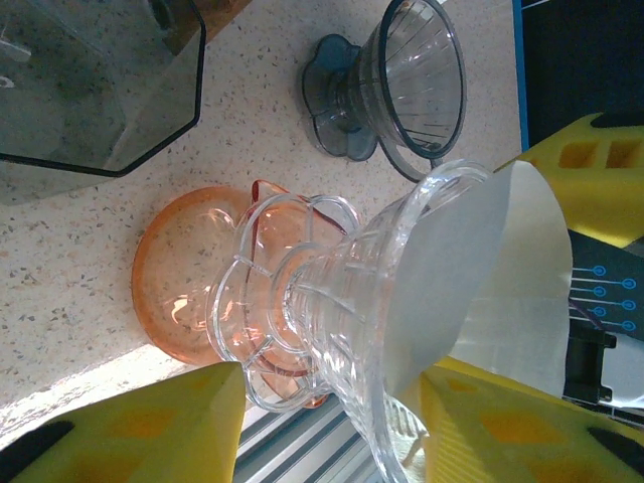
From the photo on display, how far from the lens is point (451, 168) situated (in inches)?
4.28

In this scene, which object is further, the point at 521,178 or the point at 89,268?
the point at 89,268

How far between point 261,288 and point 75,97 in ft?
0.432

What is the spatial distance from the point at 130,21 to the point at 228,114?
0.069 meters

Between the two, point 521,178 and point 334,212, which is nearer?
point 521,178

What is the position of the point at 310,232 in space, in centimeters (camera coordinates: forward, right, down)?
(17.1, -0.5, -0.3)

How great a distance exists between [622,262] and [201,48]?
0.702 metres

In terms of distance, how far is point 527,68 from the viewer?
62.6 cm

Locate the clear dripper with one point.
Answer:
[331,302]

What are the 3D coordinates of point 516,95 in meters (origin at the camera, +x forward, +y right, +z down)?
(0.590, 0.296, -0.221)

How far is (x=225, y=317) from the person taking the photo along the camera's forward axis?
0.518ft

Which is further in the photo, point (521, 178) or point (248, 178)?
point (248, 178)

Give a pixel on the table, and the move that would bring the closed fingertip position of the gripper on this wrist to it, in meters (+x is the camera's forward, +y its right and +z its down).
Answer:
[60,252], offset (0.092, -0.126, -0.029)

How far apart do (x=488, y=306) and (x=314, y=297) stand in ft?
0.191

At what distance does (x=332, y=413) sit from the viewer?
325mm

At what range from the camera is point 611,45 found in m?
0.549

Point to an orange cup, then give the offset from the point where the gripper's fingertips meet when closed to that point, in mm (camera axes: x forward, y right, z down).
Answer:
(176, 287), offset (132, -85, -8)

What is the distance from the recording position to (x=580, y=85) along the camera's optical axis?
585mm

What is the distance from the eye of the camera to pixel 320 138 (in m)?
0.289

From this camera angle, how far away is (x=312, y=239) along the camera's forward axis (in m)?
0.172
